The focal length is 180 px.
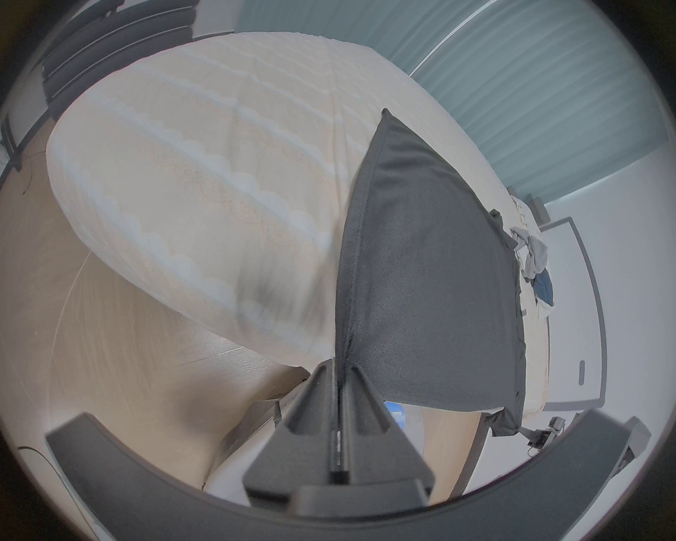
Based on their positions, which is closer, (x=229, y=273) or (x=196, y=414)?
(x=229, y=273)

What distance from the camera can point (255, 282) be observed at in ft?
0.379

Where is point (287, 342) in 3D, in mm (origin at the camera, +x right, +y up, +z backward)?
(-36, -53, -126)

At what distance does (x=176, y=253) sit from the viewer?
0.096m

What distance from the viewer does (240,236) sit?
114 millimetres

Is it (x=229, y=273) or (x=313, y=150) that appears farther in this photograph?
(x=313, y=150)

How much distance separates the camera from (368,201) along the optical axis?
0.171m

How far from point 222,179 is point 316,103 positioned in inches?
7.16

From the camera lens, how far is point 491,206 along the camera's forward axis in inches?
18.74

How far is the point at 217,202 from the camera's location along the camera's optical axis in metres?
0.110

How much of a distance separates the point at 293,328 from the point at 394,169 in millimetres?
213

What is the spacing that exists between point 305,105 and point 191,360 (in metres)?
0.590

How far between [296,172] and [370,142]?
0.445 ft

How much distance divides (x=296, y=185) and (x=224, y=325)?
126mm

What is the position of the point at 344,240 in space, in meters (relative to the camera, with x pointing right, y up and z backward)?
(0.006, 0.025, -0.148)

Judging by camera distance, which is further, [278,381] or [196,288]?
[278,381]

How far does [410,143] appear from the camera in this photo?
0.807ft

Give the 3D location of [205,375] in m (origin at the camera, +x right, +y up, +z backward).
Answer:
(-0.346, -0.275, -0.373)

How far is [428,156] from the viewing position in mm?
256

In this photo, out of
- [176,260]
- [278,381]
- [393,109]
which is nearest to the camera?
[176,260]

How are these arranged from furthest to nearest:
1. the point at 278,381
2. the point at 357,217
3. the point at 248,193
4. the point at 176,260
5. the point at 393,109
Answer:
the point at 278,381
the point at 393,109
the point at 357,217
the point at 248,193
the point at 176,260

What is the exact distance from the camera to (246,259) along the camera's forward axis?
0.375 feet

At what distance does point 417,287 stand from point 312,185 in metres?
0.141
